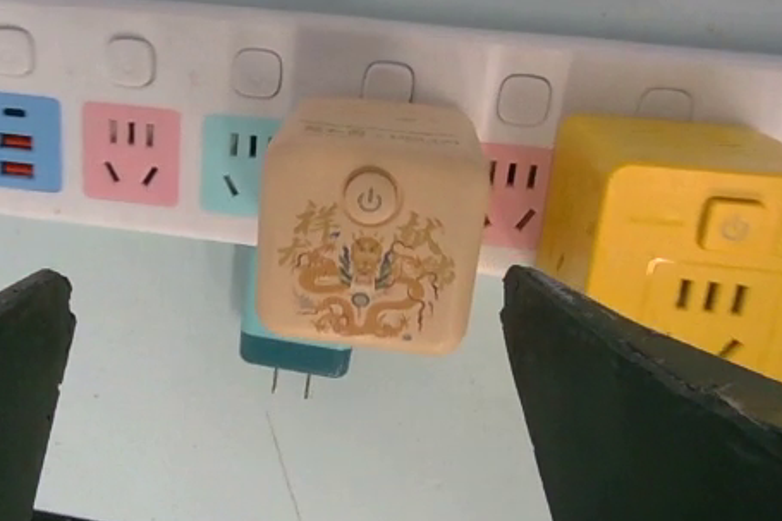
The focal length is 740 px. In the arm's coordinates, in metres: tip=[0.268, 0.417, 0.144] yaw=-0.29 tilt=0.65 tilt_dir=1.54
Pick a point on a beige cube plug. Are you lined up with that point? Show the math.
Beige cube plug: at (375, 172)
Going straight down, the gripper lands at: (315, 230)
Offset right in the image: about 0.015 m
Offset up in the image: about 0.016 m
Image right, in the arm's axes = (cos(yaw), sin(yaw)) = (cos(-0.29), sin(-0.29)) = (0.958, -0.286)
Image up, in the arm's axes = (-sin(yaw), cos(yaw)) = (0.286, 0.958)
Move = offset right * image right + offset up * image up = 0.015 * (0.958, -0.286) + 0.016 * (0.286, 0.958) = (0.019, 0.011) m
Goal = tip + move = (0.268, 0.417) + (0.019, 0.011) = (0.287, 0.428) m
Length of the move = sqrt(0.019^2 + 0.011^2) = 0.022 m
Lined up (within 0.02 m)? 0.022 >= 0.02, so no
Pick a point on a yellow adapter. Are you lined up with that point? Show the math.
Yellow adapter: at (703, 224)
Going straight down, the gripper lands at: (315, 230)
Offset right in the image: about 0.092 m
Offset up in the image: about 0.007 m
Image right, in the arm's axes = (cos(yaw), sin(yaw)) = (cos(-0.29), sin(-0.29)) = (0.958, -0.286)
Image up, in the arm's axes = (-sin(yaw), cos(yaw)) = (0.286, 0.958)
Move = offset right * image right + offset up * image up = 0.092 * (0.958, -0.286) + 0.007 * (0.286, 0.958) = (0.090, -0.020) m
Goal = tip + move = (0.268, 0.417) + (0.090, -0.020) = (0.358, 0.397) m
Length of the move = sqrt(0.090^2 + (-0.020)^2) = 0.092 m
Lined up (within 0.02 m)? 0.092 >= 0.02, so no
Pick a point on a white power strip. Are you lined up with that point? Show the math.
White power strip: at (117, 100)
Going straight down, the gripper lands at: (315, 230)
Offset right in the image: about -0.075 m
Offset up in the image: about 0.025 m
Image right, in the arm's axes = (cos(yaw), sin(yaw)) = (cos(-0.29), sin(-0.29)) = (0.958, -0.286)
Image up, in the arm's axes = (-sin(yaw), cos(yaw)) = (0.286, 0.958)
Move = offset right * image right + offset up * image up = -0.075 * (0.958, -0.286) + 0.025 * (0.286, 0.958) = (-0.065, 0.045) m
Goal = tip + move = (0.268, 0.417) + (-0.065, 0.045) = (0.203, 0.462) m
Length of the move = sqrt((-0.065)^2 + 0.045^2) = 0.079 m
Lined up (within 0.02 m)? 0.079 >= 0.02, so no
